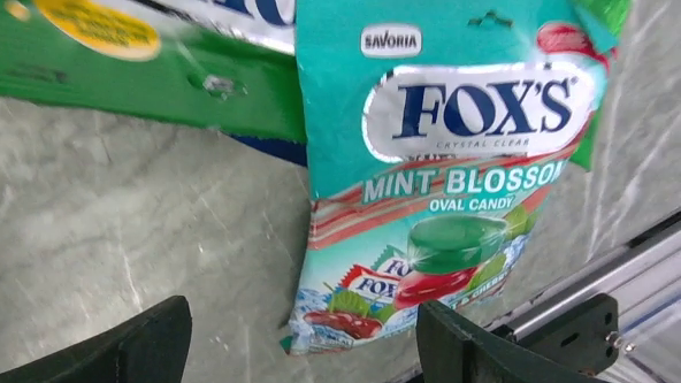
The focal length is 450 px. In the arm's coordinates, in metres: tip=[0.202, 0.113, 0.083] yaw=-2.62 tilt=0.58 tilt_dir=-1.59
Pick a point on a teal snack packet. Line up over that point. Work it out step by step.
Teal snack packet: pixel (440, 154)
Going straight down, the gripper lands at: (263, 231)
Error right in the picture ≈ 0.059 m
Error up in the picture ≈ 0.042 m
Picture right, in the arm's axes = (cos(yaw), sin(yaw)) = (cos(-2.62), sin(-2.62)) = (-0.867, -0.498)
Picture up, in the arm's axes = (-sin(yaw), cos(yaw)) = (0.498, -0.867)
Move = error right × picture right + error up × picture up = 0.059 × (-0.867, -0.498) + 0.042 × (0.498, -0.867) = (-0.030, -0.066) m
Goal = tip + move = (0.202, 0.113) + (-0.030, -0.066) = (0.172, 0.047) m
Length of the move = √((-0.030)² + (-0.066)²) = 0.072 m
Lined up before moving (within 0.02 m)? 0.072 ≥ 0.02, so no
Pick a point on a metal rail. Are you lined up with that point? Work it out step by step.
Metal rail: pixel (552, 311)
Going straight down, the gripper lands at: (263, 231)
Error right in the picture ≈ 0.205 m
Error up in the picture ≈ -0.085 m
Picture right, in the arm's axes = (cos(yaw), sin(yaw)) = (cos(-2.62), sin(-2.62)) = (-0.867, -0.498)
Picture up, in the arm's axes = (-sin(yaw), cos(yaw)) = (0.498, -0.867)
Move = error right × picture right + error up × picture up = 0.205 × (-0.867, -0.498) + (-0.085) × (0.498, -0.867) = (-0.220, -0.028) m
Goal = tip + move = (0.202, 0.113) + (-0.220, -0.028) = (-0.018, 0.085) m
Length of the move = √((-0.220)² + (-0.028)²) = 0.222 m
Lined up (within 0.02 m)? 0.222 ≥ 0.02, so no
